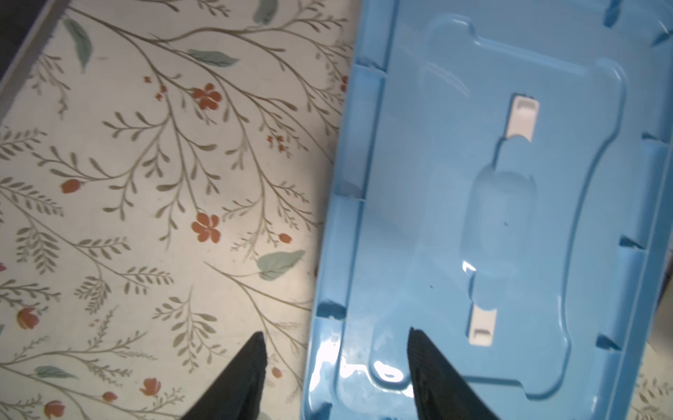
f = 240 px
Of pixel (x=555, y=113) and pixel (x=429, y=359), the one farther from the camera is pixel (x=555, y=113).
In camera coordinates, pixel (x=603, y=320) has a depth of nineteen centimetres.
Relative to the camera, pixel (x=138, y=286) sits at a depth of fifteen centimetres.
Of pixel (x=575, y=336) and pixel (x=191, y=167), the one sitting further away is pixel (x=575, y=336).
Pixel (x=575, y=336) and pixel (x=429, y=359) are twenty centimetres apart.
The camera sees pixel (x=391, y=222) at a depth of sixteen centimetres.
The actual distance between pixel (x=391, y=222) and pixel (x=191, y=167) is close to thirteen centimetres.
